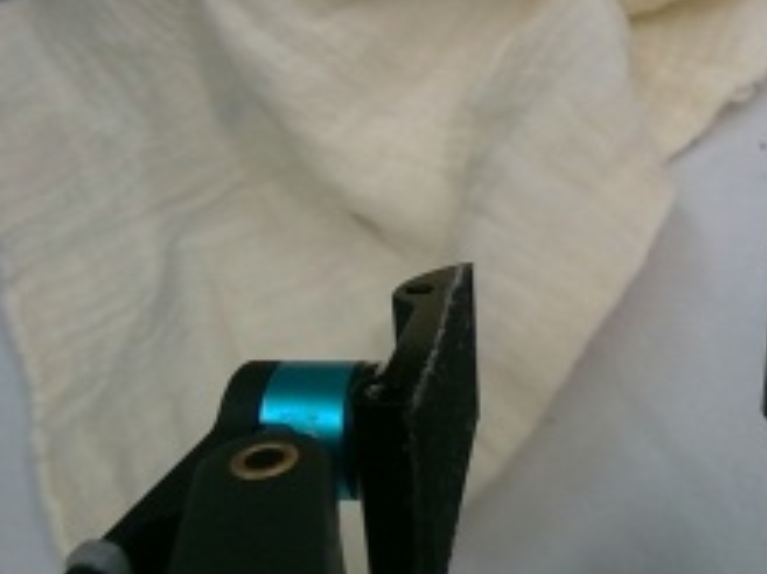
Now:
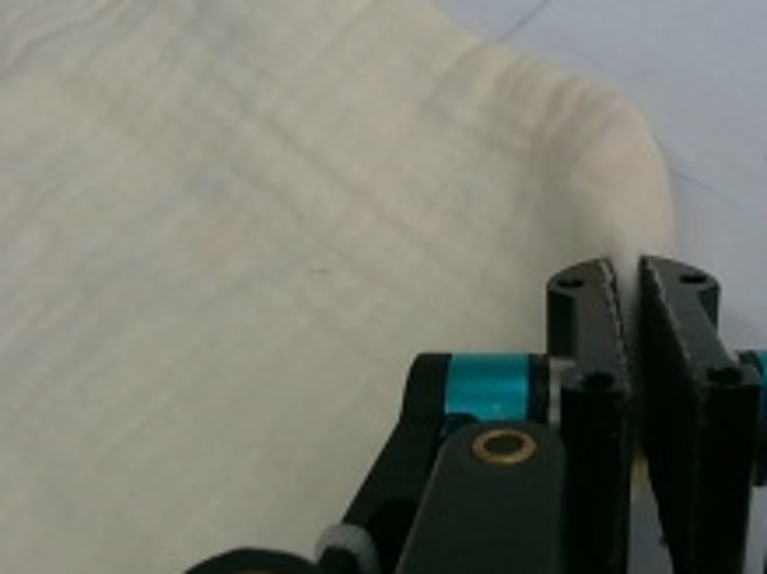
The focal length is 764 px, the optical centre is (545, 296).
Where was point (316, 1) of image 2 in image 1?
out of view
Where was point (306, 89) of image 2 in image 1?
out of view
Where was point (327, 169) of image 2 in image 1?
out of view
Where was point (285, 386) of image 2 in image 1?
out of view
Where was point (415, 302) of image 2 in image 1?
out of view
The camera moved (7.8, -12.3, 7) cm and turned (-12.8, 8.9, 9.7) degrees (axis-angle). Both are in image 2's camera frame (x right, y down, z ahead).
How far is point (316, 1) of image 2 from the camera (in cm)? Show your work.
In image 1: out of view, so can't triangulate
Depth ≈ 15.6 cm
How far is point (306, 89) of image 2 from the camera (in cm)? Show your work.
In image 1: out of view, so can't triangulate
Depth ≈ 14.6 cm
